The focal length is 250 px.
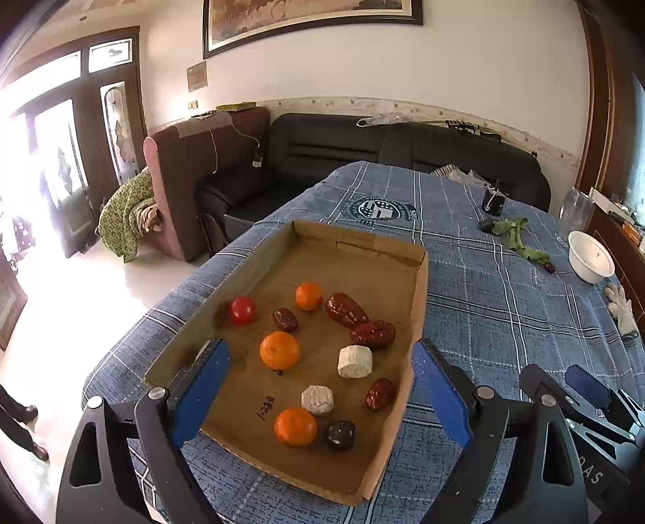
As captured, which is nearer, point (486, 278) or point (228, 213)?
point (486, 278)

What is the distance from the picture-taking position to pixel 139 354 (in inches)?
8.15

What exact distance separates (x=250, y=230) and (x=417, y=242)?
0.28m

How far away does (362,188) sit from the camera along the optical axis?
557 millimetres

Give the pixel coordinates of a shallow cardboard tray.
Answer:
(417, 306)

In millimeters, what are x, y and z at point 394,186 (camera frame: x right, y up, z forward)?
(183, 212, 575)

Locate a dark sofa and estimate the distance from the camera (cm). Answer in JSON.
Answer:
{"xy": [363, 148], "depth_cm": 129.5}

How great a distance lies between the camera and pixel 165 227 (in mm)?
1368

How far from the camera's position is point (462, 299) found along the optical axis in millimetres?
285

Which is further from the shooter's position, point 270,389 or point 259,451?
point 270,389

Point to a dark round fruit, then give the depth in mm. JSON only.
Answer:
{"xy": [341, 435], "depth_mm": 153}

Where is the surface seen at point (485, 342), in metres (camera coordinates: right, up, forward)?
(0.189, -0.081, 0.232)

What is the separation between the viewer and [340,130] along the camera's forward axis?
1.31 metres

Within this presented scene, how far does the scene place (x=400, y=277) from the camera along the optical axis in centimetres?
31.4

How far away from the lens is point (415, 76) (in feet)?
3.58

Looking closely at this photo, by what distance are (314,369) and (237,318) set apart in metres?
0.09

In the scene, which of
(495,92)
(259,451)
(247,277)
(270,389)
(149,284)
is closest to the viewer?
(259,451)

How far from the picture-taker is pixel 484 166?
1.05 metres

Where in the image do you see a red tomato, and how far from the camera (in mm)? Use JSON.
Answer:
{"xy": [242, 309], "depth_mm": 244}

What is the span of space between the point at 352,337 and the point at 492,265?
0.28 m

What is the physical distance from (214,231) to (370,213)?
1.23 metres
